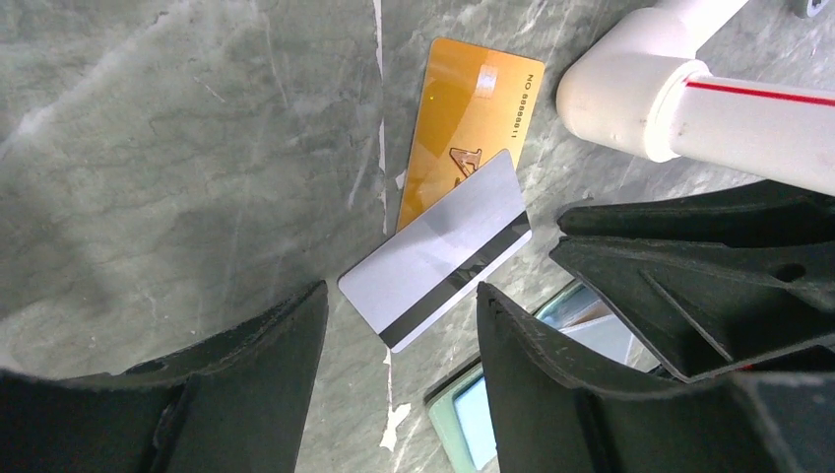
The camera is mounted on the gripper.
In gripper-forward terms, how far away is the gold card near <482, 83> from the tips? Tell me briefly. 58 mm in the pointing direction.
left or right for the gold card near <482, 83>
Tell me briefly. From what I can see, right.
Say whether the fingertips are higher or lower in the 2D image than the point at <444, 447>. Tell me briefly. In the 2D image, the fingertips appear higher than the point at <444, 447>.
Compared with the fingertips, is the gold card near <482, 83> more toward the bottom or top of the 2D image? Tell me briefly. The gold card near <482, 83> is nearer the top of the 2D image than the fingertips.
